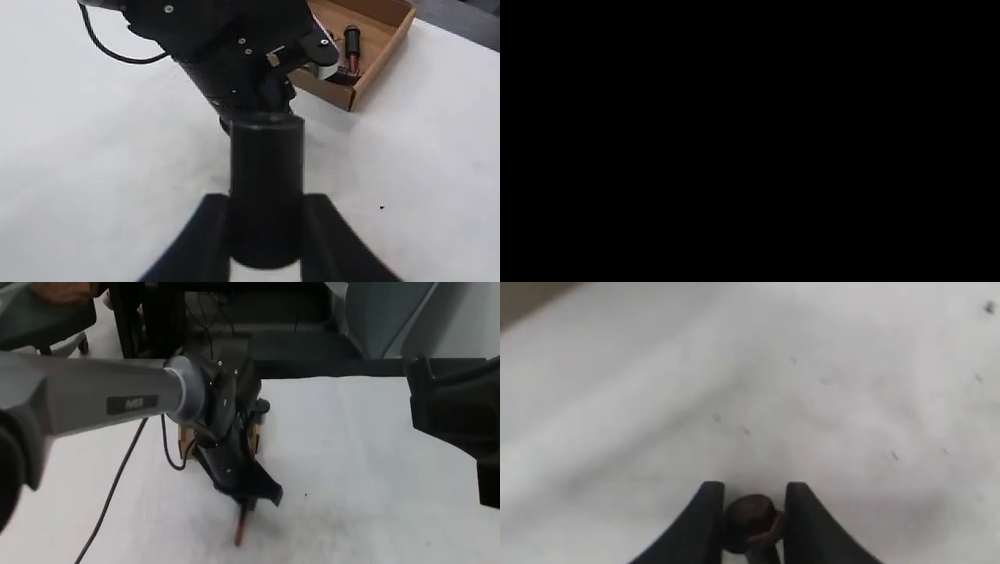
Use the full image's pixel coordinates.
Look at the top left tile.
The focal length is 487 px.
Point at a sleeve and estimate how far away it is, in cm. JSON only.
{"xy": [266, 177], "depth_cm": 11.2}
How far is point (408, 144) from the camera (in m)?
0.52
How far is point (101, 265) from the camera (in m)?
0.45
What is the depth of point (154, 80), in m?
0.59
